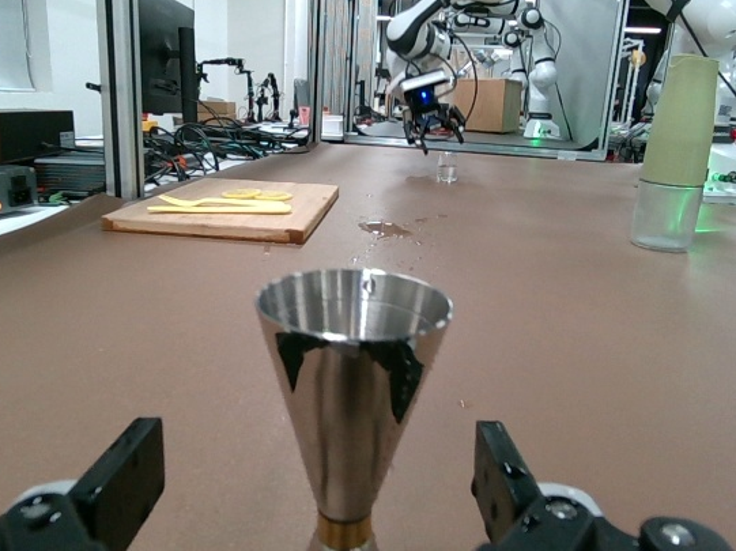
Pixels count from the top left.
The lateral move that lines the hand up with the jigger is 0.4 inches right.
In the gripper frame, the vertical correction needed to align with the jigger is 1.2 inches up.
